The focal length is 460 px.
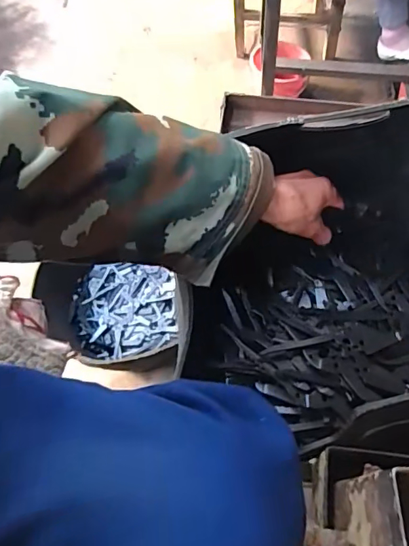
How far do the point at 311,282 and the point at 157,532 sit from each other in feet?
1.169

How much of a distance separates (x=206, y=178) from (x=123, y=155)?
76mm

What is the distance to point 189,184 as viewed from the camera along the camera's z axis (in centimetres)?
38.1

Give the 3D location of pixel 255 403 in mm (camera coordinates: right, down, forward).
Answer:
(36, 85, 326)

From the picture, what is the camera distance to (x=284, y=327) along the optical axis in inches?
19.55

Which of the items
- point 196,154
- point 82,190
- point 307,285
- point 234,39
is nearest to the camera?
point 82,190

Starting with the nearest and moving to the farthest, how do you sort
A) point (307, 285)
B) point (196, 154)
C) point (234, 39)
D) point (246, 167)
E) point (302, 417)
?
point (196, 154), point (246, 167), point (302, 417), point (307, 285), point (234, 39)

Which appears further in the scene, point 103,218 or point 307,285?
point 307,285

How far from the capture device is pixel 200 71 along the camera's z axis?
1.958 metres

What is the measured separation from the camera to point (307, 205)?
0.468 meters

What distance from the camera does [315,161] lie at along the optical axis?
23.08 inches

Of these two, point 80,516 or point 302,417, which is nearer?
point 80,516

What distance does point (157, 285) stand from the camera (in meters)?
1.268

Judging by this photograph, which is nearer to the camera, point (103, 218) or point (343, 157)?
point (103, 218)

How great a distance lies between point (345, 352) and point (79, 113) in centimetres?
33.1

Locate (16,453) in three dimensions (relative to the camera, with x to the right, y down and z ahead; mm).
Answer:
(-94, 89, 268)

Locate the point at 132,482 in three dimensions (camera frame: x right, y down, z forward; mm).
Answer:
(-32, 98, 246)

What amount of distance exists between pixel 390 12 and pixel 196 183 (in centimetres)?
148.5

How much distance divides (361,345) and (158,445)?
0.928 ft

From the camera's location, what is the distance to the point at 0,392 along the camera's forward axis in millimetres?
299

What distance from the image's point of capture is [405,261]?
56.5 cm

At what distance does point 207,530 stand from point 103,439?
6.8cm

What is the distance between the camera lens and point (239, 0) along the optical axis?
1.666m
